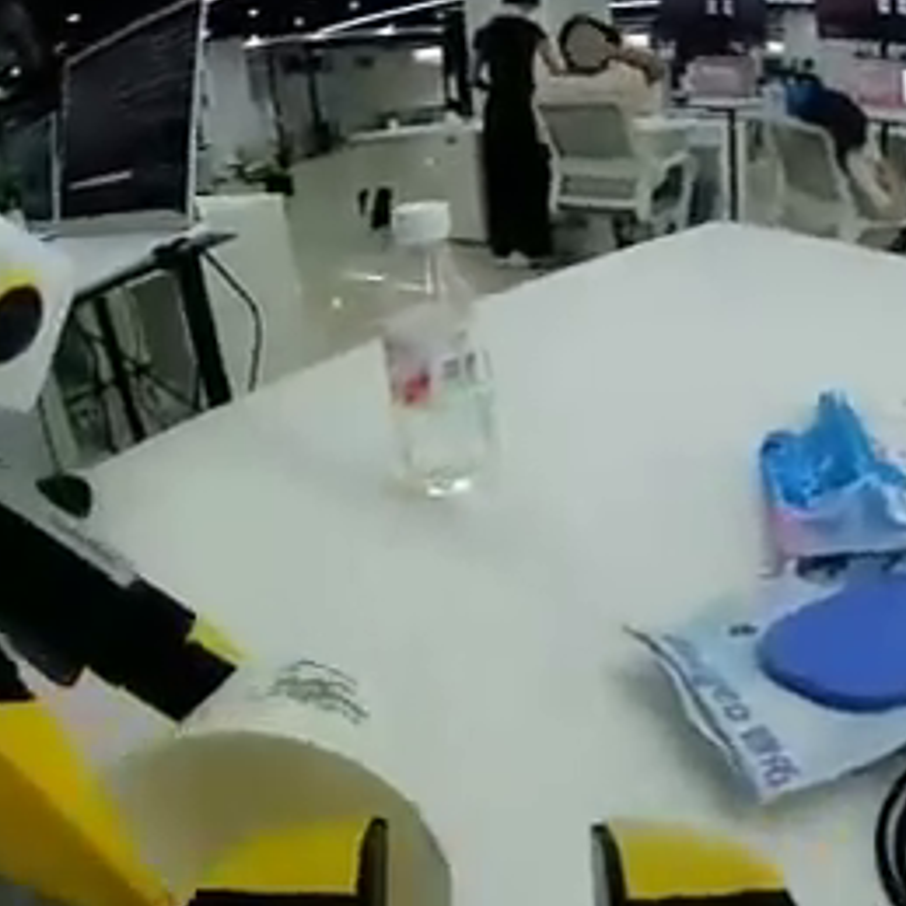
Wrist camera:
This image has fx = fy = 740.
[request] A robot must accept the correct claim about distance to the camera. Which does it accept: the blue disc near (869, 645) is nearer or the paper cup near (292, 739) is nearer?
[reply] the paper cup is nearer
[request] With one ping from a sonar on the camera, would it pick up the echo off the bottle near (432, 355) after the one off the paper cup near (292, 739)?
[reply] yes
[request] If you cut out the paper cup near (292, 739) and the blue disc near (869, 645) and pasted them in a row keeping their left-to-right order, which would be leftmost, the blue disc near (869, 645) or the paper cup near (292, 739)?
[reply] the paper cup
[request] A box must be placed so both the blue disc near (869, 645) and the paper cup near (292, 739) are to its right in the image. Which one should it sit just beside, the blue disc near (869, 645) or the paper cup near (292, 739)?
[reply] the paper cup
